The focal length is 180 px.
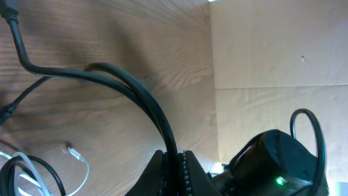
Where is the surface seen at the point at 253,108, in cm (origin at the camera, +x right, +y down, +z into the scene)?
(36.6, 4.6, 82.9)

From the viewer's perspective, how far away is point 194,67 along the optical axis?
0.681 m

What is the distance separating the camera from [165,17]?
500 millimetres

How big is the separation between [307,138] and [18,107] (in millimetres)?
956

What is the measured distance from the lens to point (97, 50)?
12.32 inches

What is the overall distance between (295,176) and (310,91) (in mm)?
735

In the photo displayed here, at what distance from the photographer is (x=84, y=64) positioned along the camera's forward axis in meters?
0.292

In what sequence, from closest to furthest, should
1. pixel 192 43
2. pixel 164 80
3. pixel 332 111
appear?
1. pixel 164 80
2. pixel 192 43
3. pixel 332 111

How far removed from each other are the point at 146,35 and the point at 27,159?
0.331 m

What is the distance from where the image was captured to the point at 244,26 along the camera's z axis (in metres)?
0.774

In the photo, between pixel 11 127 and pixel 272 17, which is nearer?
pixel 11 127

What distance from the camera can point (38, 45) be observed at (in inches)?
9.23

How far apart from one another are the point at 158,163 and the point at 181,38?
55.8 cm

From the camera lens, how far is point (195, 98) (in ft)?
2.242

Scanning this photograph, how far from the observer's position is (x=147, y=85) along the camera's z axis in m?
0.432

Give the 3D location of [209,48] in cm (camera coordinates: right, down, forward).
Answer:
(15.6, -22.9, 81.6)

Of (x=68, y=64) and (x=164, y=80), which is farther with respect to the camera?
(x=164, y=80)

